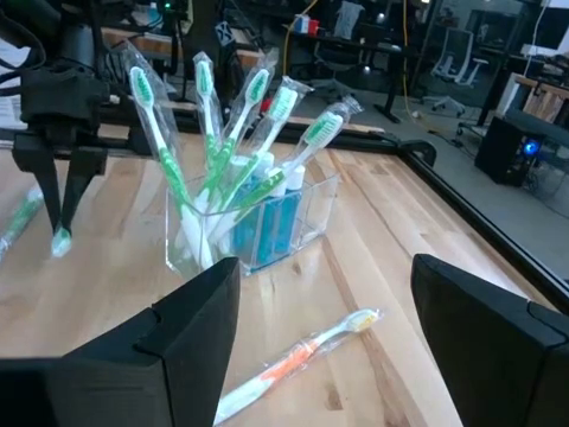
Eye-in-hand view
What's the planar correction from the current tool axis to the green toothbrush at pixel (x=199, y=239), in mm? It's 84 mm to the left and 67 mm down in the gripper's frame.
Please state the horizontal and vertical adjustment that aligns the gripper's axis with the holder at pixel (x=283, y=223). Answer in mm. To center the holder at pixel (x=283, y=223) on the tool axis, the gripper moves 23 mm to the left and 85 mm down.
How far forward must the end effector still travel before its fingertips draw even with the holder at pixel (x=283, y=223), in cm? Around 24.4 cm forward.
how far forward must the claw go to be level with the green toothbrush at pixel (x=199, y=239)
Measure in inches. 6.7 in ahead.
